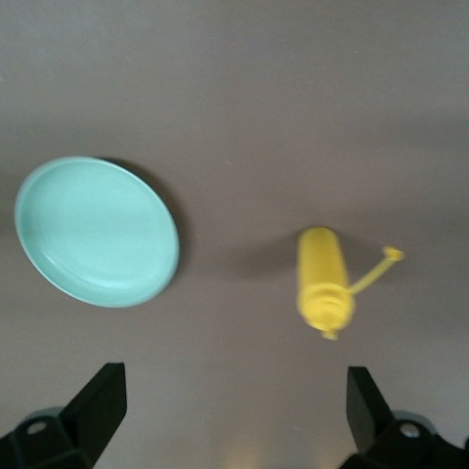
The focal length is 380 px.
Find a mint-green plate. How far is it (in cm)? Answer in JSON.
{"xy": [97, 230], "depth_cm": 48.0}
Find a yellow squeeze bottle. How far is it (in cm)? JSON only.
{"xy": [326, 303], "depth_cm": 33.7}
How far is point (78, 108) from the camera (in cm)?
42.4
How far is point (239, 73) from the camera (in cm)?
39.9
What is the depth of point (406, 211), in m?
0.45
